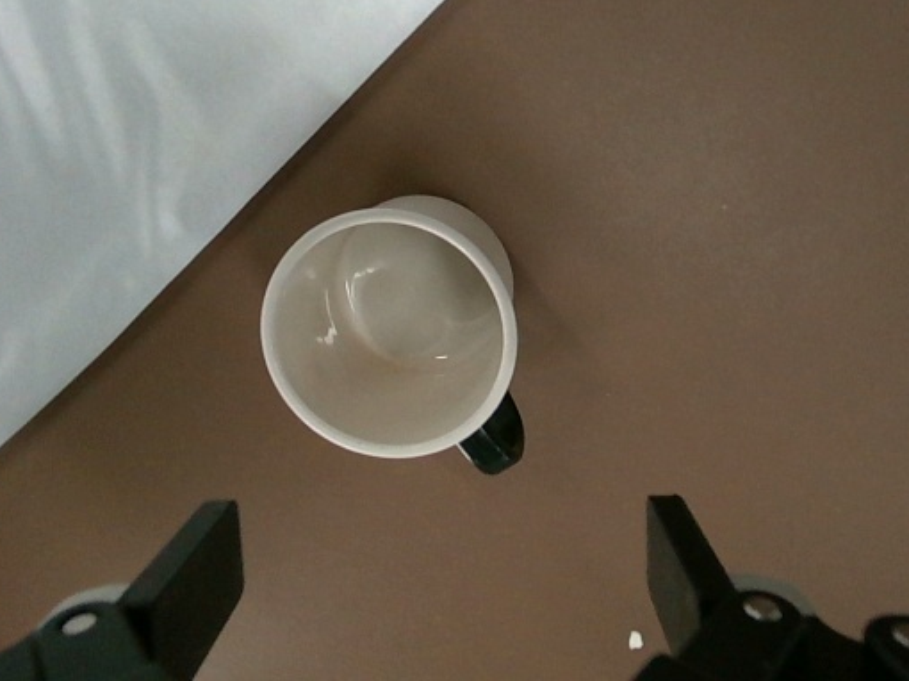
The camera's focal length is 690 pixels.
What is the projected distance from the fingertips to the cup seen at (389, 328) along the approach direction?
Approximately 17.8 centimetres
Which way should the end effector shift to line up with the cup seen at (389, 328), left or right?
Left
